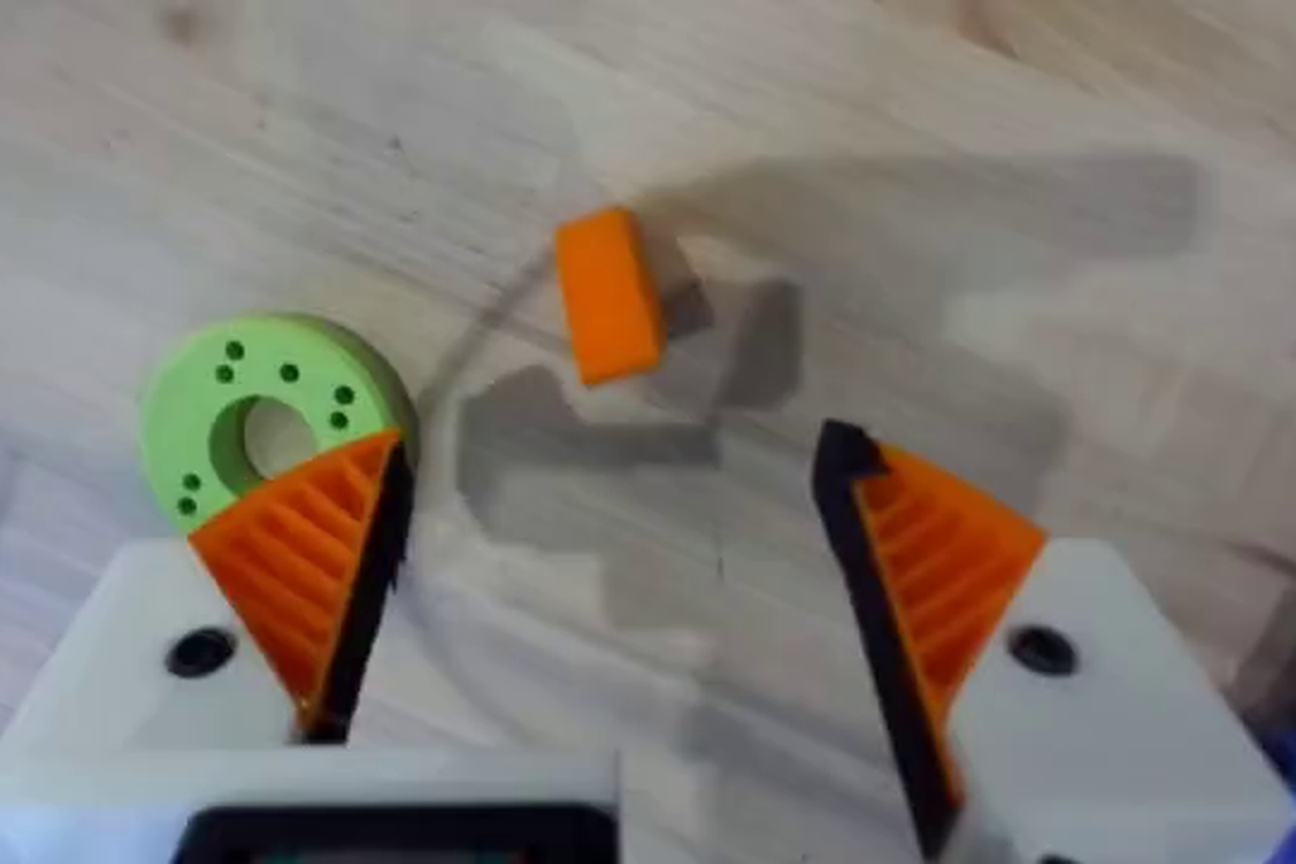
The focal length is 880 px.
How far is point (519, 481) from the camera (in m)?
0.30
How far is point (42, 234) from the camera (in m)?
0.30
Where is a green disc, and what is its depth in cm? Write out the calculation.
Pixel: (289, 358)
Endpoints: (143, 446), (390, 369)
Size in pixels = √((390 − 143)² + (446 − 369)²) = 259 px
Real size ≈ 8.7 cm
Distance from the camera = focal length × real size / size in pixels = 880 × 8.7 / 259 = 29.6 cm
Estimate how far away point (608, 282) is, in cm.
21.4
